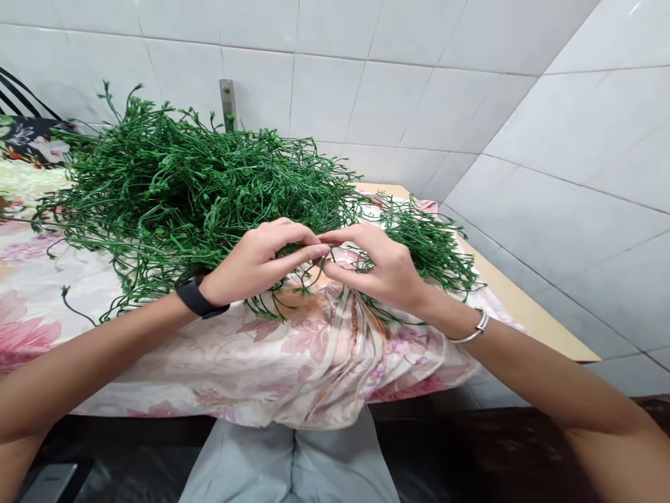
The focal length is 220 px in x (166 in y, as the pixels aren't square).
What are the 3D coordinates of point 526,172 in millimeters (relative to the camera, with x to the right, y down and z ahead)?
(427, -240, 583)

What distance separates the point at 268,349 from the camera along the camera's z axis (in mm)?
210

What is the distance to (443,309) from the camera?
21.6cm

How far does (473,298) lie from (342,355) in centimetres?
20.8

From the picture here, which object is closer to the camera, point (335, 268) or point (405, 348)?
point (335, 268)

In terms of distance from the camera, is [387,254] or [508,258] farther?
[508,258]

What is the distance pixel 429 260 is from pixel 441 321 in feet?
0.40

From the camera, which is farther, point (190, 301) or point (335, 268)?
point (335, 268)

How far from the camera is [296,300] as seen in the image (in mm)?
259

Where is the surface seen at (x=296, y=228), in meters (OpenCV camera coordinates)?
(-0.033, -0.026, 0.187)

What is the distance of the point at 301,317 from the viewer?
0.24 metres

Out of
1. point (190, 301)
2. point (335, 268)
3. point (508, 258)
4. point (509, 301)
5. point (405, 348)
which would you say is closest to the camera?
point (190, 301)

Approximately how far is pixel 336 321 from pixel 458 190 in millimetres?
725

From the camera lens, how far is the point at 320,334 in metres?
0.23

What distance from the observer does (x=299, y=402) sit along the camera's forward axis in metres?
0.29

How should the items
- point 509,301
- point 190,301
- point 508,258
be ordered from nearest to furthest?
point 190,301 → point 509,301 → point 508,258

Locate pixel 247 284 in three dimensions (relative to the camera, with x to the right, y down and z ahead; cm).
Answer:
(-6.8, 3.4, 16.2)

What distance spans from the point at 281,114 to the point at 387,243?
0.57 metres

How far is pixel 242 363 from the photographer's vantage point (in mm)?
206

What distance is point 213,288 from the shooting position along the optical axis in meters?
0.16

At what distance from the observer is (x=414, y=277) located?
0.21 metres

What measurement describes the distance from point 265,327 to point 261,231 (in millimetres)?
137

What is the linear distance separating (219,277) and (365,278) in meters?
0.12
